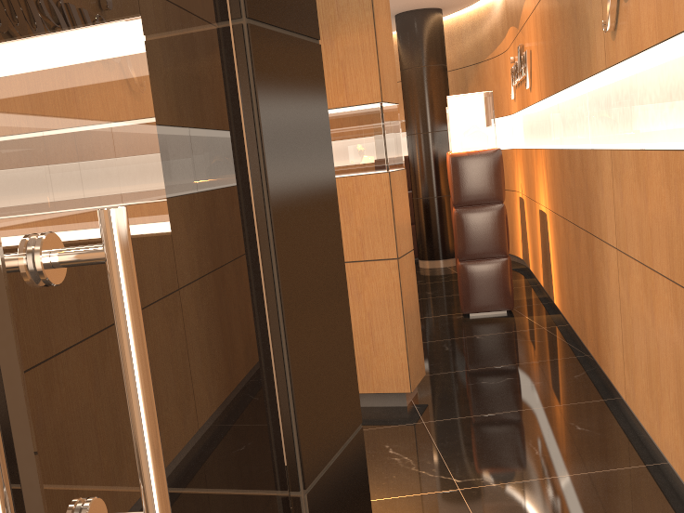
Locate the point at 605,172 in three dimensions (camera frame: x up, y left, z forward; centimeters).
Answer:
(45, -141, 445)

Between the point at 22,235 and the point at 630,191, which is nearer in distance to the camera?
the point at 22,235

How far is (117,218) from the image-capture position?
2.26ft

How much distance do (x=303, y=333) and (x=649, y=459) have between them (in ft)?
9.36

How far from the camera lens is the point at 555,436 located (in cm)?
431

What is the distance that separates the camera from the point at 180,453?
0.99 m

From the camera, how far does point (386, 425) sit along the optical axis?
478 centimetres

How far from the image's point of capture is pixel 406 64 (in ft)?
35.2

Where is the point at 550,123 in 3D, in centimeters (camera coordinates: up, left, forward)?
(105, -164, 654)

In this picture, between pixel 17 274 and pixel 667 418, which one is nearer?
pixel 17 274

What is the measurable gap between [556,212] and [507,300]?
1.15 m

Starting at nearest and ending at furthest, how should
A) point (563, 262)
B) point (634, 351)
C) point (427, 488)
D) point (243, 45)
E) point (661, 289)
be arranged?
1. point (243, 45)
2. point (661, 289)
3. point (427, 488)
4. point (634, 351)
5. point (563, 262)

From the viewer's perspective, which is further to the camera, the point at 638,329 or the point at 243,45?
the point at 638,329

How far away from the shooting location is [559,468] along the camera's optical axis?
12.7 feet

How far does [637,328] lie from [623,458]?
24.6 inches

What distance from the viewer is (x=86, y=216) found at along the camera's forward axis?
0.80 m

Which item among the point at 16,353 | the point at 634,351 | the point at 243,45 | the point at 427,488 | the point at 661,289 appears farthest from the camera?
the point at 634,351

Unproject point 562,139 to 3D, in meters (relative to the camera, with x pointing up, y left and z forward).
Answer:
(0.83, -1.58, 5.96)

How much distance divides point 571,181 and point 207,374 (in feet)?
16.2

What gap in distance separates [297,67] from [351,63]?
10.7 ft

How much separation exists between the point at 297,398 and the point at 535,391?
12.6 feet

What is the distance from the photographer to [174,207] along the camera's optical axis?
3.47 feet

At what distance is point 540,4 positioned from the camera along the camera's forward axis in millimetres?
6503
